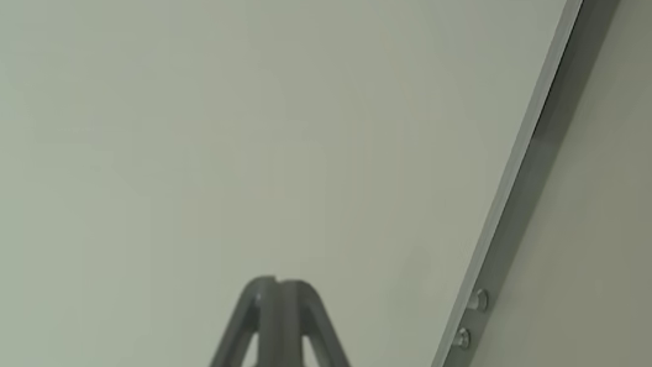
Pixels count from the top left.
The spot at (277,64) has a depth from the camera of seventy-five centimetres.
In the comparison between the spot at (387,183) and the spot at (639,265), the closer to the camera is the spot at (639,265).
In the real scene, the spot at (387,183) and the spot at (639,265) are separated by thirty-one centimetres, point to point.
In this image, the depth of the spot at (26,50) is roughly sixty-nine centimetres.
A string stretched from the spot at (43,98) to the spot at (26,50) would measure six centimetres.
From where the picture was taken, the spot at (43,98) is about seventy-one centimetres away.
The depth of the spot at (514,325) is ninety-three centimetres.
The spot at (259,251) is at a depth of eighty-six centimetres.
